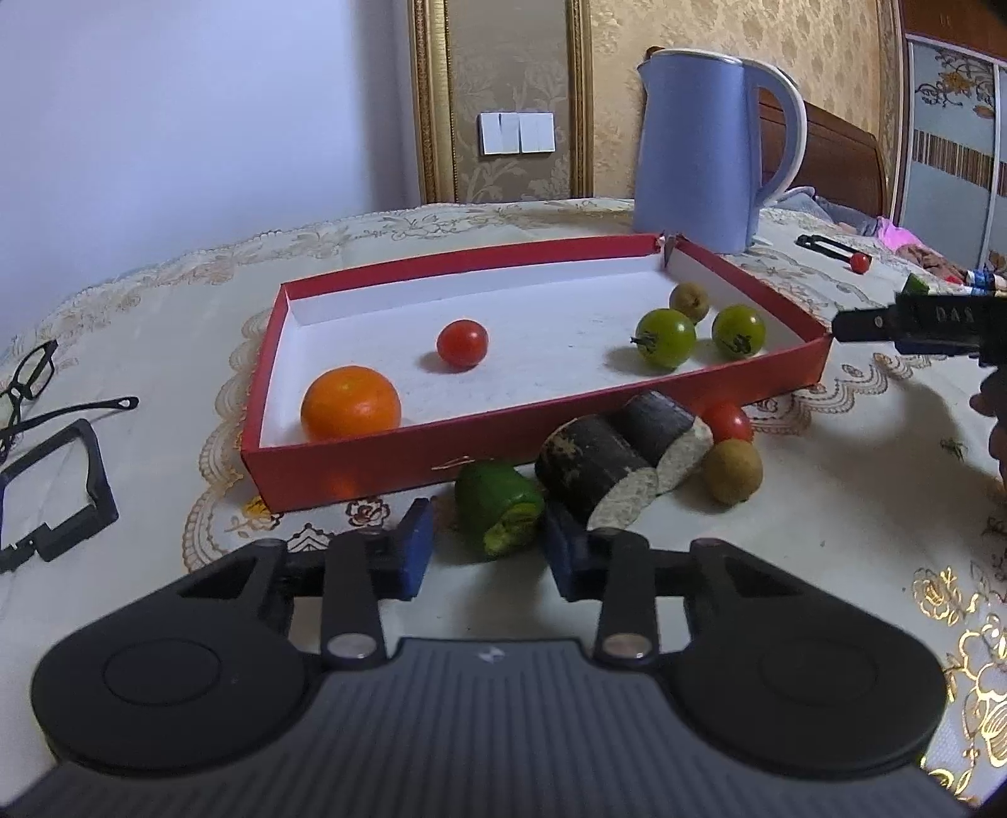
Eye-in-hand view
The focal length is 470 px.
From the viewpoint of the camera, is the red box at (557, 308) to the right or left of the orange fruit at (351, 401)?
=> right
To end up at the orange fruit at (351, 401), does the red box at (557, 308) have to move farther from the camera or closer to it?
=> closer
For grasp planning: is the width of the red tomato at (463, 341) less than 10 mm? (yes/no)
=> no
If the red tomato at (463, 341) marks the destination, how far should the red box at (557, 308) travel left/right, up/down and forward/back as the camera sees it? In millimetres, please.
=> 60 mm left; 33 mm down; 74 mm back
